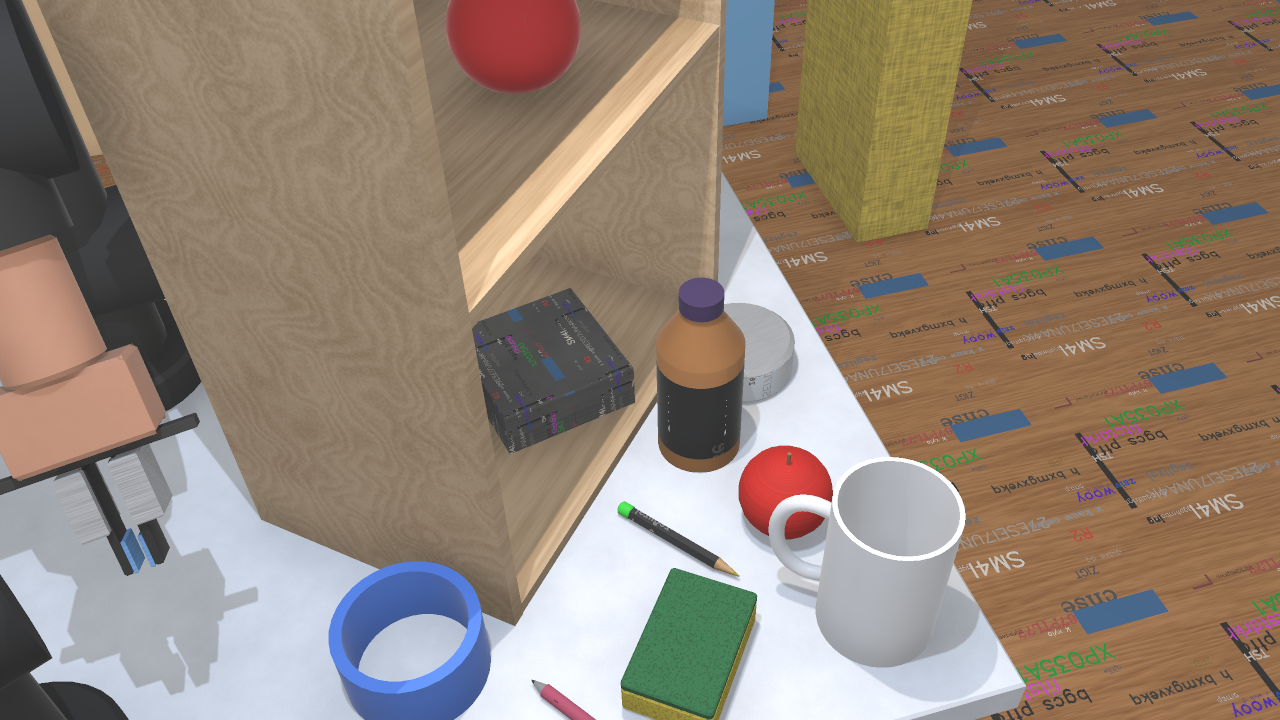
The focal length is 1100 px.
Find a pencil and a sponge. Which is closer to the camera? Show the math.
Pencil: at (674, 538), depth ≈ 74.6 cm
Sponge: at (689, 649), depth ≈ 66.2 cm
Comparison: 66.2 < 74.6
Closer: sponge
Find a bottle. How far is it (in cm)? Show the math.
Location: (700, 380)
Edge pixels: (657, 375), (743, 375)
Span in pixels = 743 − 657 = 86 px
Actual span ≈ 5.8 cm
Distance from the camera = focal length × actual span / span in pixels = 1100 × 5.8 / 86 = 74.2 cm
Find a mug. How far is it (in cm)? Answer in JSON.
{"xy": [867, 582], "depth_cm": 62.8}
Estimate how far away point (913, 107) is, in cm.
185.3
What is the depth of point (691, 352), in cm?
72.6
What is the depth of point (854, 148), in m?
1.95
